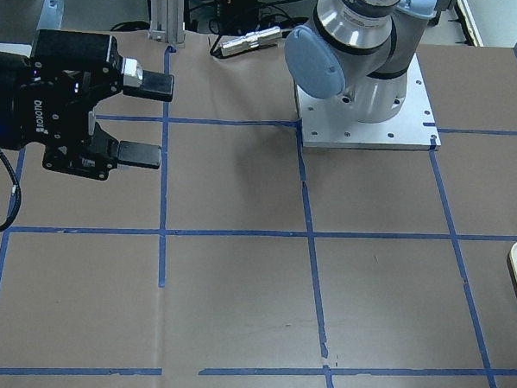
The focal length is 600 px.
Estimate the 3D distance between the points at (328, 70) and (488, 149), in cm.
39.8
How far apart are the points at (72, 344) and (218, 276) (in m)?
0.244
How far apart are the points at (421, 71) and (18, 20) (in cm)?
75.4
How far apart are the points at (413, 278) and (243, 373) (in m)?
0.319
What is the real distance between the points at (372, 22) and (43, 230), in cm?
57.9
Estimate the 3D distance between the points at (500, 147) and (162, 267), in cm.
66.2
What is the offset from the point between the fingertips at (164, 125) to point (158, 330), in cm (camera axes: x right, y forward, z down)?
-3.6, 37.4, 20.3
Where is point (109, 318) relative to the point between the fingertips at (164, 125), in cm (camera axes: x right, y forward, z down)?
-11.0, 38.5, 18.6
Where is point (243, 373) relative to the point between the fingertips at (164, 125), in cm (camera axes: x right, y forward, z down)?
8.8, 35.1, 26.3
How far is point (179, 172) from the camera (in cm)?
102.8
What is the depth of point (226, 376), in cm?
85.0
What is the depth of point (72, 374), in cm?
84.1
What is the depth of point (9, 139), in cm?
47.6
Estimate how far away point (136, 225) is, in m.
0.976
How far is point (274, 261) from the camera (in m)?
0.950
